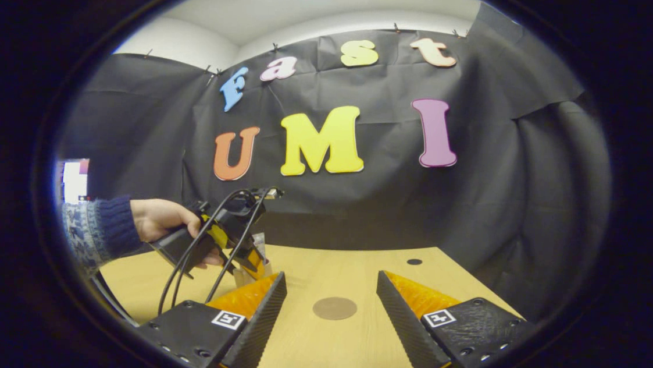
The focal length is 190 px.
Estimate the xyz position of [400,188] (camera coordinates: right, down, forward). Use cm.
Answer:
(26.3, 1.6, 62.2)

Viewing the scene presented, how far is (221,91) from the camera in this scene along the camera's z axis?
101.3 centimetres

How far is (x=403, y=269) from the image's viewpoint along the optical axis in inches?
17.88

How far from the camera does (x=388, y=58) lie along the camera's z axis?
2.238 feet

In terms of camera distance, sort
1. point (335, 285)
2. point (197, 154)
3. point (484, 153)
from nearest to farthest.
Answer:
point (335, 285)
point (484, 153)
point (197, 154)

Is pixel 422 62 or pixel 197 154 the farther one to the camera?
pixel 197 154

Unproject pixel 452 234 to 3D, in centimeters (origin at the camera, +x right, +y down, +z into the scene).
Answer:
(47.0, 21.0, 55.3)

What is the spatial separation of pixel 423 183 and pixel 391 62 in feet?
2.200

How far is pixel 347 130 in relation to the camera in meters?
0.712

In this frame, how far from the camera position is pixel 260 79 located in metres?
0.908

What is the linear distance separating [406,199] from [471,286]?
0.411m

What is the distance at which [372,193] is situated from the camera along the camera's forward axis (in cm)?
65.3

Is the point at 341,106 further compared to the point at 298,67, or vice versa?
the point at 298,67

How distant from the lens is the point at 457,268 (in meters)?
0.386

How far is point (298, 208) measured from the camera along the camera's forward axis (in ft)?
2.409

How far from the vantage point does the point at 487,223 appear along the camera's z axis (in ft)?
1.590

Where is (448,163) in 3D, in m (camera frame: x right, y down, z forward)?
(0.429, -0.085, 0.552)

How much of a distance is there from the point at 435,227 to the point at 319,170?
0.513 meters

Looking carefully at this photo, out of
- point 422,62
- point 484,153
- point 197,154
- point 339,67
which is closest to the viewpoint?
point 484,153

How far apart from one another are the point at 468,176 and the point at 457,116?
0.261 metres

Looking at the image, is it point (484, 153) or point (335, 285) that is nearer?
point (335, 285)

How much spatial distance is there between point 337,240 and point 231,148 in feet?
2.458

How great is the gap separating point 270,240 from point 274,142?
0.498 metres
